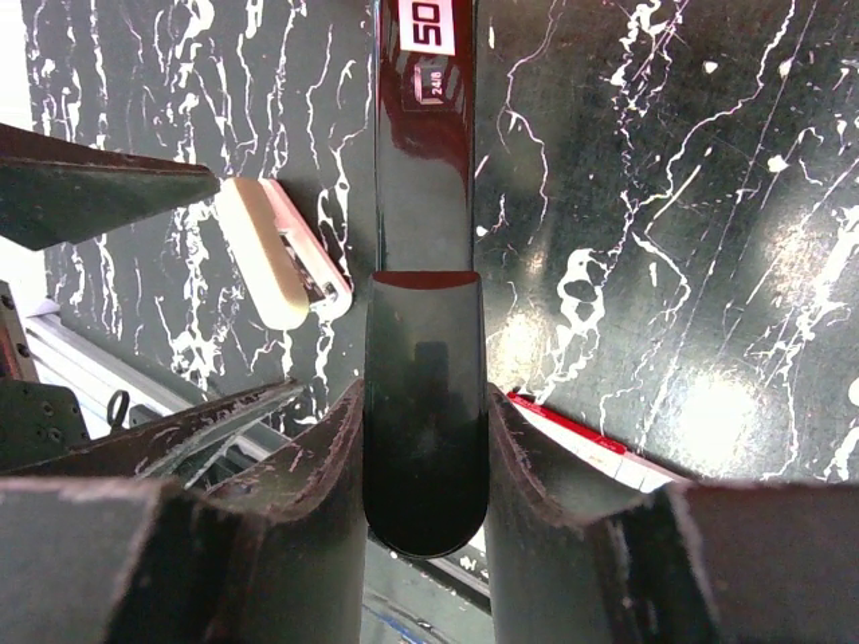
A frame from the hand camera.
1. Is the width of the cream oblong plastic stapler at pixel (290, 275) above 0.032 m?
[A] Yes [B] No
[A]
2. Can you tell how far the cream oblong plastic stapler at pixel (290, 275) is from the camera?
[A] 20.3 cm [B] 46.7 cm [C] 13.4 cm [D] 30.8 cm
[D]
